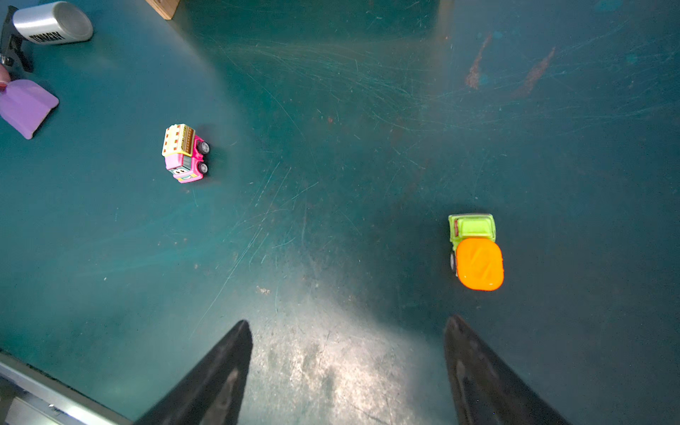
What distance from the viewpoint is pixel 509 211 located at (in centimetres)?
18.2

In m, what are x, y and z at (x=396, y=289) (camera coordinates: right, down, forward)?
(0.042, 0.070, 0.187)

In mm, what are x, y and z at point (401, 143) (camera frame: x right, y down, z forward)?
(54, -43, 217)

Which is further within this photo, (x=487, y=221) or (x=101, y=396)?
(x=101, y=396)

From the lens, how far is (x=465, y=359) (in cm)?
8.4

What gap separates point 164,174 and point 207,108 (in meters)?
0.088

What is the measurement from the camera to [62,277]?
0.276 m

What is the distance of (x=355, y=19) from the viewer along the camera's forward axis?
267mm

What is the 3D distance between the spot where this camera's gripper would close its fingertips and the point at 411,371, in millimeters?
115

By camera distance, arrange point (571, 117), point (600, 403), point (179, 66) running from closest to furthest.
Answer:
point (600, 403)
point (571, 117)
point (179, 66)

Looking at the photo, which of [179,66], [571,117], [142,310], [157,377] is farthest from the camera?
[179,66]

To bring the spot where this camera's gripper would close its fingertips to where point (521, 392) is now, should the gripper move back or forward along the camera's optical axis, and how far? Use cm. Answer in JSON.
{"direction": "back", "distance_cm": 3.3}

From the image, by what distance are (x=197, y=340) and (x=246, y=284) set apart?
2.53 inches

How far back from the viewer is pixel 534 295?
0.543 feet

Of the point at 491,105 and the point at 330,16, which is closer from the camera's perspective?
the point at 491,105

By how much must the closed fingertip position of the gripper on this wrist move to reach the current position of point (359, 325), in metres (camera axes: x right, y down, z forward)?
(0.015, 0.045, 0.093)

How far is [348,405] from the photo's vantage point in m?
0.176

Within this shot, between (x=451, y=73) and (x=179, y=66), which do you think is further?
(x=179, y=66)

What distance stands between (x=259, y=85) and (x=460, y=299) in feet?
0.931

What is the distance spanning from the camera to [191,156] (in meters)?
0.247

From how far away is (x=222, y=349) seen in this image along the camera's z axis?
77 millimetres

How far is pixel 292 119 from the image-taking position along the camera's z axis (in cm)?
25.3

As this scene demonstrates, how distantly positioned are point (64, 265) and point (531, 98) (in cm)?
51.4

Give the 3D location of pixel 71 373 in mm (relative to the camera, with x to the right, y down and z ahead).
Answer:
(-272, 169, 241)

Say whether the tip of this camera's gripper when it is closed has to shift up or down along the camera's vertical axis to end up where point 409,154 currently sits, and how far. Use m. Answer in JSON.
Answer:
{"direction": "up", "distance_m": 0.084}

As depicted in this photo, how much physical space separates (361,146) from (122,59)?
399 millimetres

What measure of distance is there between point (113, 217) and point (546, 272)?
1.406ft
